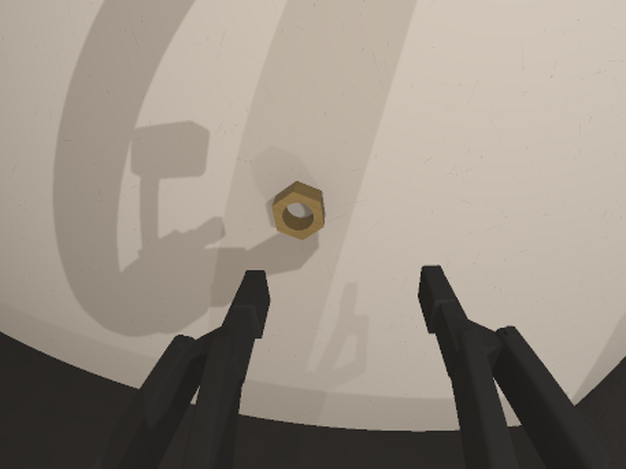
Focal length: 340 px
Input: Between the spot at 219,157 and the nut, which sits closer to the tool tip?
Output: nut
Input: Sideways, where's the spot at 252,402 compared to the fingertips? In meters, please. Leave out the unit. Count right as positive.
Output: -0.14
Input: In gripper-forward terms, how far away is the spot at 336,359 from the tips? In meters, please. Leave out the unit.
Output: 0.16
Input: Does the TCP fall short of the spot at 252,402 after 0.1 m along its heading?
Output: Yes
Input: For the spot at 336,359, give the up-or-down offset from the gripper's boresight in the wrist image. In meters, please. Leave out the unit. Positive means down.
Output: +0.24
